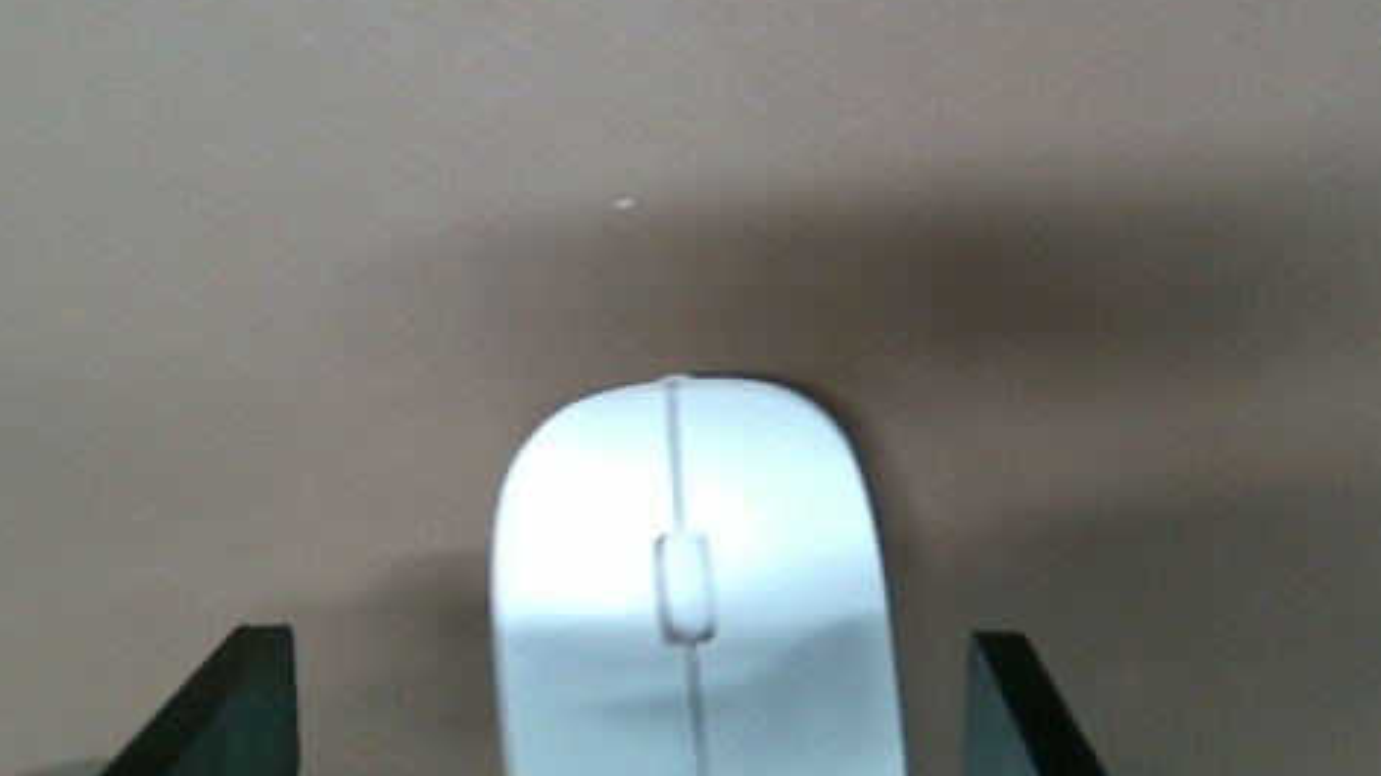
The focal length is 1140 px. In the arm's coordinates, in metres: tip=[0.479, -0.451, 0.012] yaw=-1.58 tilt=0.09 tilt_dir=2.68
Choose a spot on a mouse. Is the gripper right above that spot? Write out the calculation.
Mouse: pixel (697, 671)
Going straight down, the gripper lands at: (634, 658)
Gap right in the image ≈ 0.010 m
Gap up in the image ≈ -0.002 m
Image right, in the arm's axes = (cos(yaw), sin(yaw)) = (cos(-1.58), sin(-1.58)) = (-0.009, -1.000)
Image up, in the arm's axes = (-sin(yaw), cos(yaw)) = (1.000, -0.009)
Move = gap right × image right + gap up × image up = 0.010 × (-0.009, -1.000) + (-0.002) × (1.000, -0.009) = (-0.002, -0.010) m
Goal = tip + move = (0.479, -0.451) + (-0.002, -0.010) = (0.477, -0.461) m
Distance to move = √((-0.002)² + (-0.010)²) = 0.010 m
Lined up (within 0.02 m)? 0.010 < 0.02, so yes
